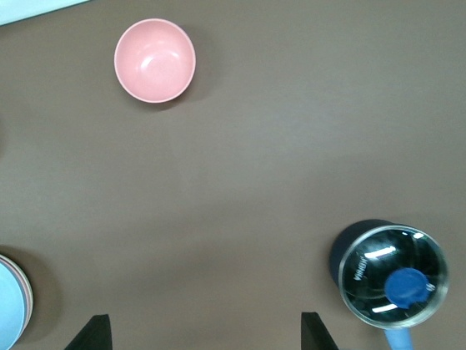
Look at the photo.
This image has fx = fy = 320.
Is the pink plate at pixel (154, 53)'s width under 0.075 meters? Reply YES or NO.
NO

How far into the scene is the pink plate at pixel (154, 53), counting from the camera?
Looks like 57.3 centimeters.

